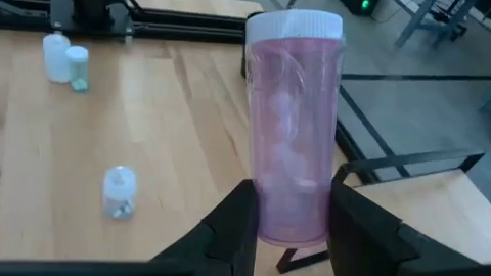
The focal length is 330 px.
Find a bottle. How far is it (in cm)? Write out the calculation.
Location: (294, 138)
Edge pixels: (294, 9), (294, 248)
Apparent size = 248 - 9 = 239 px
True size ≈ 6.6 cm
Distance = focal length × true size / apparent size = 330 × 6.6 / 239 = 9.1 cm
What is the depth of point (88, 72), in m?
0.506
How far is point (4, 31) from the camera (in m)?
0.508
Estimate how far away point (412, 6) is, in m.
3.431
